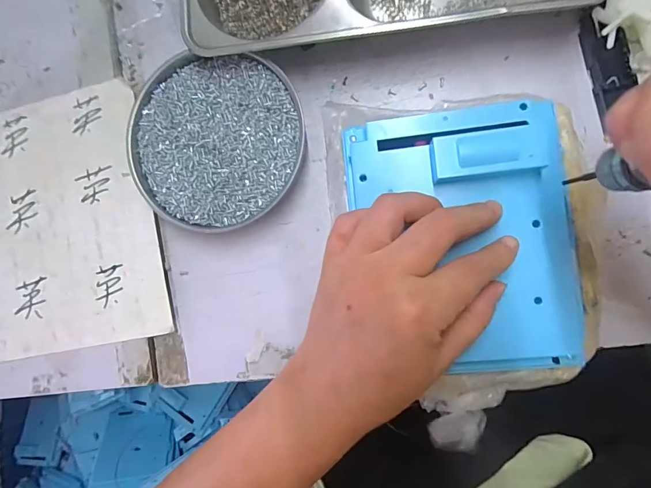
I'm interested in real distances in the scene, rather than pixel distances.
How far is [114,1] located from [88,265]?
0.730 feet

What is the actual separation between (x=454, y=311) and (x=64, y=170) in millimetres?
332

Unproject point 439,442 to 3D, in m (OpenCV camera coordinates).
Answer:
(0.072, 0.126, 0.253)

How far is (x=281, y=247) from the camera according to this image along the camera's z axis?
0.312 metres

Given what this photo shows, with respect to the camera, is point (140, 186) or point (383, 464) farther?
point (383, 464)

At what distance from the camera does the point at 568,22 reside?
277 mm

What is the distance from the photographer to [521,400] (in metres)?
0.373

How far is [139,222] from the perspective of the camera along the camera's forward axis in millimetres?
318

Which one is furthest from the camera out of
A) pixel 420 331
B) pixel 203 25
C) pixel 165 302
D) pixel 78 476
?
pixel 78 476

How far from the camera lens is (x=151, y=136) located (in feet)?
1.014

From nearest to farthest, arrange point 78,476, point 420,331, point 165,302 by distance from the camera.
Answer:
1. point 420,331
2. point 165,302
3. point 78,476

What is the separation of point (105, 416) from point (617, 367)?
33.87 inches

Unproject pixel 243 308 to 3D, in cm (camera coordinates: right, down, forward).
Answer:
(-6.6, 5.2, 31.9)

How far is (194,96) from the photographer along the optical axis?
303 mm

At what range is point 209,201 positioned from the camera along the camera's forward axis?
0.300 m

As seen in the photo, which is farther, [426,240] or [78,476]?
[78,476]

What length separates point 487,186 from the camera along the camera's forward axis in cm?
23.5

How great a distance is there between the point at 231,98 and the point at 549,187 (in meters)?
0.226

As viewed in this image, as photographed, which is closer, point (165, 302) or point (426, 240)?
point (426, 240)

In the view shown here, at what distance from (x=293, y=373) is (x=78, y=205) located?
24.2 centimetres

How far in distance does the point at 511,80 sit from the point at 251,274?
24.1cm

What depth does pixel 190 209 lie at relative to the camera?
299mm

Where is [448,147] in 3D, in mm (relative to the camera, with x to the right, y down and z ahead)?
(69, -55, 225)
